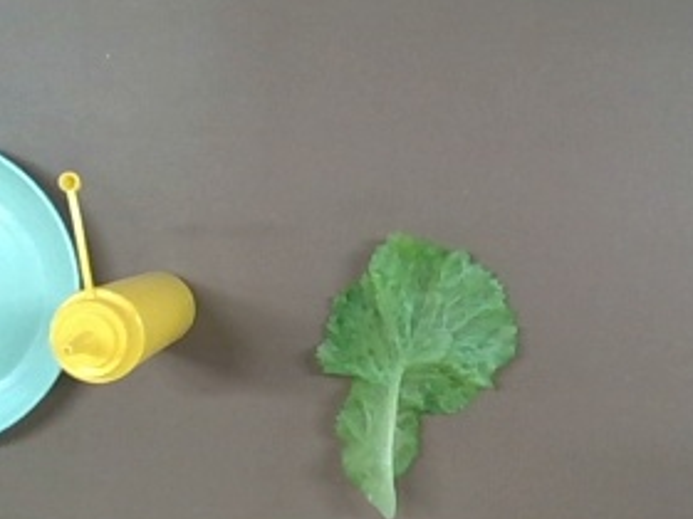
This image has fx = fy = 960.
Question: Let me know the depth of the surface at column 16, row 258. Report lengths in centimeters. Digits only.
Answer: 61.5

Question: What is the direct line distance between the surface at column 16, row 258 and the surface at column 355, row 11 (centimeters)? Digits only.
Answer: 26.5

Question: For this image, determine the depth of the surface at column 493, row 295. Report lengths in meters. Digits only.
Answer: 0.603

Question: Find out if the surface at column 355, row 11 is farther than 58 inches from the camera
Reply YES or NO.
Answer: NO.

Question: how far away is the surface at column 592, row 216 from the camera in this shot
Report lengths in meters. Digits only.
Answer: 0.605

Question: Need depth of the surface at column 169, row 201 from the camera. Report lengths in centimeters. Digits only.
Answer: 61.6

